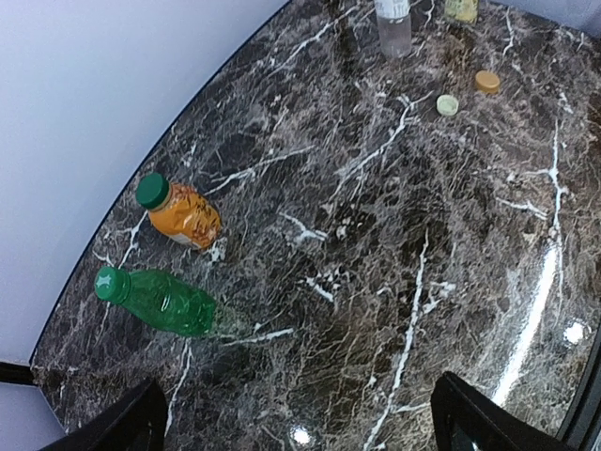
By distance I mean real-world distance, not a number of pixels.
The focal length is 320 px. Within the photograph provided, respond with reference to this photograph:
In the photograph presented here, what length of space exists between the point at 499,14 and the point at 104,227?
845 mm

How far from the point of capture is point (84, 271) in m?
0.47

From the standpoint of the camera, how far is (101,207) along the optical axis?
0.51m

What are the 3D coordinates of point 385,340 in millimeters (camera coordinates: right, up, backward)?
(95, -116, -306)

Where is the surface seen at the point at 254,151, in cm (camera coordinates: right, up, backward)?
(-5.4, 10.8, -45.5)

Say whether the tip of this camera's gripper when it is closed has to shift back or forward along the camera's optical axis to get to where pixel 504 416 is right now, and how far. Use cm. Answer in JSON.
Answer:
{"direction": "back", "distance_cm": 3.4}

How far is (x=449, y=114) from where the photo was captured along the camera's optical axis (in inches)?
15.25

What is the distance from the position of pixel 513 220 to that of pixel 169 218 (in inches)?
15.39

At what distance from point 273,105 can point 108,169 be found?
307mm

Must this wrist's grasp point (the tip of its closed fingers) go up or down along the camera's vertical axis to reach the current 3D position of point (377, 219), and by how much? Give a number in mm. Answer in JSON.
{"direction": "up", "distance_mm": 62}

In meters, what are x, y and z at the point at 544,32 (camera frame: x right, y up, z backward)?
(0.481, 0.371, -0.405)

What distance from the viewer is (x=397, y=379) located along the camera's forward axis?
286mm

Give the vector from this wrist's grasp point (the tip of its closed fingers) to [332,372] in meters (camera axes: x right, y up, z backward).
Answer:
(0.039, -0.096, -0.215)

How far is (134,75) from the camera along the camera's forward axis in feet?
1.51

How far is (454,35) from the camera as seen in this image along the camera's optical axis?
0.45m

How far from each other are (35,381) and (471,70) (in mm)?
962

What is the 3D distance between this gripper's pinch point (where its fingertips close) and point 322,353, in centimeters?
24.1

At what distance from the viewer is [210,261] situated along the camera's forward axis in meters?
0.40

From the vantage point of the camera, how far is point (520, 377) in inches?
9.65

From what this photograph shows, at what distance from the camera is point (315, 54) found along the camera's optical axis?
20.27 inches

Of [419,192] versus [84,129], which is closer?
[419,192]

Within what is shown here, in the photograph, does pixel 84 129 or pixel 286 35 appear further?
pixel 286 35

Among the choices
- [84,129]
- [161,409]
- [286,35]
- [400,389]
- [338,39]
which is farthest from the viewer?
[286,35]

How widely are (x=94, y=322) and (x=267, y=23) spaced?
2.282ft

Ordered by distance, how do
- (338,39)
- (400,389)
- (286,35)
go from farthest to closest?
(286,35) > (338,39) > (400,389)

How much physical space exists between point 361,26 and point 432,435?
64.1cm
